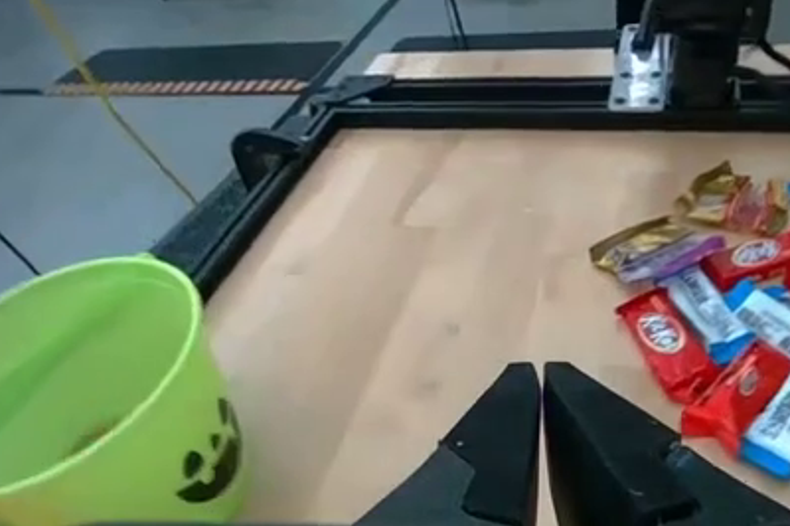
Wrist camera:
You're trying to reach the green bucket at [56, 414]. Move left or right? left
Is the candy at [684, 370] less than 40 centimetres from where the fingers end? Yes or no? yes
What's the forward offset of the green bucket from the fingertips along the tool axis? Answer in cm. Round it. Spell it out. twenty-two centimetres
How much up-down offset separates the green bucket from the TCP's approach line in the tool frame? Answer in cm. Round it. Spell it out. down by fourteen centimetres
